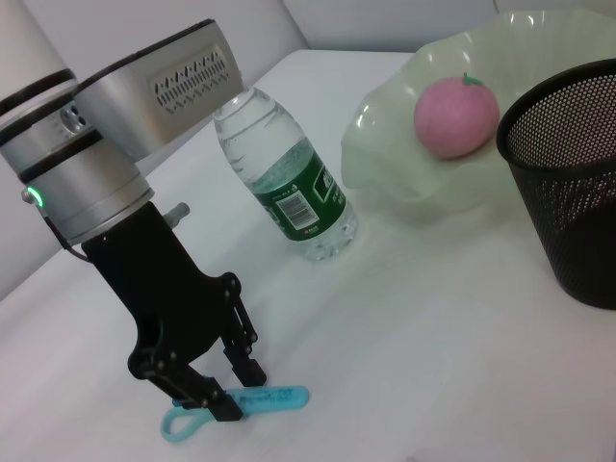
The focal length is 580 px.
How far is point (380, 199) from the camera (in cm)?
49.8
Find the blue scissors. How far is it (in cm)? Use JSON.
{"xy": [261, 400], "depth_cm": 39.1}
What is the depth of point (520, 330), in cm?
33.5
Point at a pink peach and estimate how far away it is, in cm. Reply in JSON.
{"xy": [457, 117], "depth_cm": 44.4}
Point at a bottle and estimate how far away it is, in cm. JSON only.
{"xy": [290, 177], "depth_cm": 42.7}
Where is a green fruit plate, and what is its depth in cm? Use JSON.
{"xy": [385, 164], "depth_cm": 48.9}
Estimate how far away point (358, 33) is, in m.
0.761
